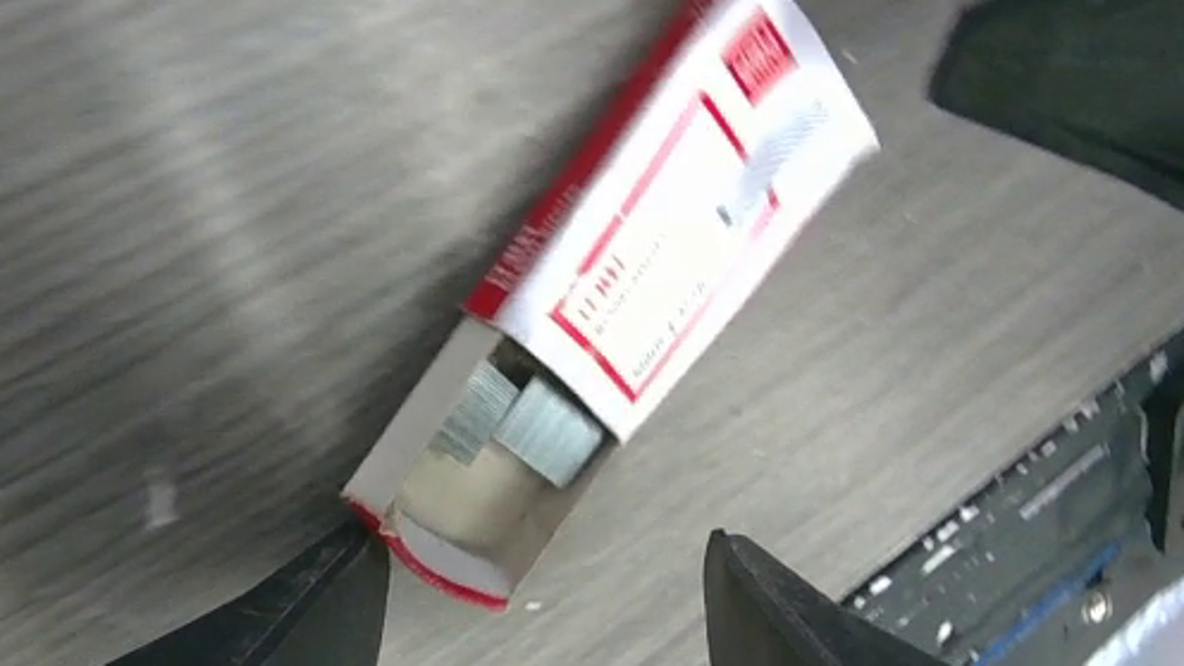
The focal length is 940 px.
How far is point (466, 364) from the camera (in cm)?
13.8
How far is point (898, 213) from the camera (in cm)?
19.2
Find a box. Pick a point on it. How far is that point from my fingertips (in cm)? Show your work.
Where the fingertips would meet: pixel (540, 542), depth ≈ 14.9 cm
Box: pixel (736, 127), depth ≈ 14.5 cm
Ahead = object depth − fingertip depth = 14.5 − 14.9 = -0.4 cm
Right of the fingertips ≈ 3.0 cm
Down from the fingertips ≈ -6.5 cm
Straight-line distance = √(ahead² + right² + down²) = √((-0.4)² + 3.0² + (-6.5)²) = 7.2 cm
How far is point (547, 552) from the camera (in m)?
0.174
